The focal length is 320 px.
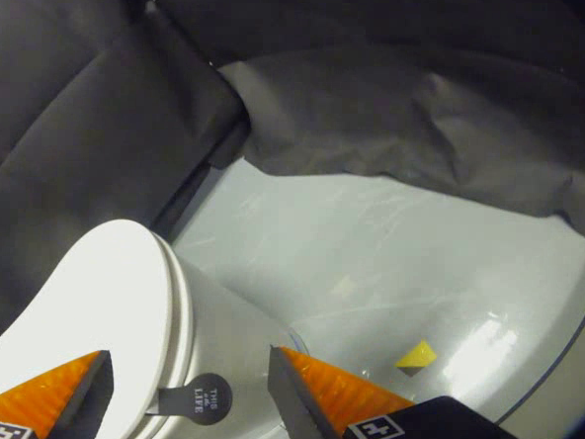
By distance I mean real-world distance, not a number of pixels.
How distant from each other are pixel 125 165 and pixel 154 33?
391mm

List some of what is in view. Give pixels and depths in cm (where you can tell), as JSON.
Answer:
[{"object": "white toilet", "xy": [233, 355]}, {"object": "small yellow marker", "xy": [417, 355], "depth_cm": 46.2}]

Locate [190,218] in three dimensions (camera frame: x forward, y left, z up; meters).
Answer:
(0.940, 0.306, 0.006)

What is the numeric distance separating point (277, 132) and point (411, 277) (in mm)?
535

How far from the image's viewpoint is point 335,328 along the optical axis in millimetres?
566

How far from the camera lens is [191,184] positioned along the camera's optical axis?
927 millimetres

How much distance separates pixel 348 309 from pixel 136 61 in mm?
745

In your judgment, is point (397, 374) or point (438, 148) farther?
point (438, 148)

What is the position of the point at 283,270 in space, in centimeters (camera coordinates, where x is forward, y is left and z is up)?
(68.1, 1.7, -12.2)

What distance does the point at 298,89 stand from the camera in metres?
0.725

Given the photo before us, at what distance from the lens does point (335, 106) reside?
2.304 feet

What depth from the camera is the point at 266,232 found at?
754 millimetres

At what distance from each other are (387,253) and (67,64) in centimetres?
77.4

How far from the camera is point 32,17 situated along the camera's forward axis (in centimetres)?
36.3

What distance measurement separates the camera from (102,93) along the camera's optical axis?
0.564 m

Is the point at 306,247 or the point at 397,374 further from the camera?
the point at 306,247

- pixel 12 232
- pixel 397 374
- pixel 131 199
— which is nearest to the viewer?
pixel 397 374

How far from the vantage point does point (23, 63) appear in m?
0.403
